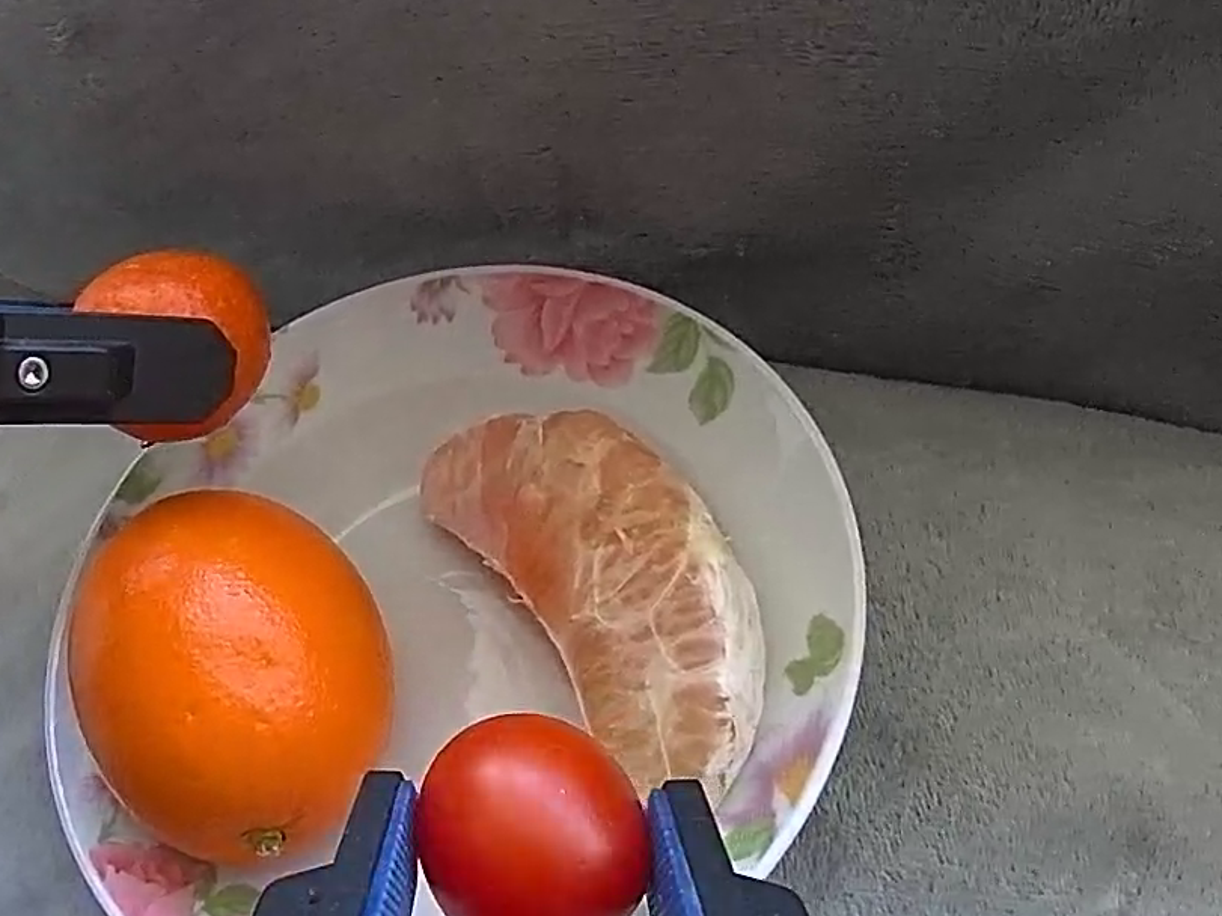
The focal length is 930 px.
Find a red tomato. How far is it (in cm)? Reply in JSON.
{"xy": [528, 824], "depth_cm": 10.8}
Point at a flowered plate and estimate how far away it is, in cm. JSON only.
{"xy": [394, 368], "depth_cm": 22.9}
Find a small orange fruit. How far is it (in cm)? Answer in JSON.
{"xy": [226, 647], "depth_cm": 15.2}
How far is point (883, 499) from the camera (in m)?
0.202
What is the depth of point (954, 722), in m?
0.173
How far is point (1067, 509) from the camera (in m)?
0.188
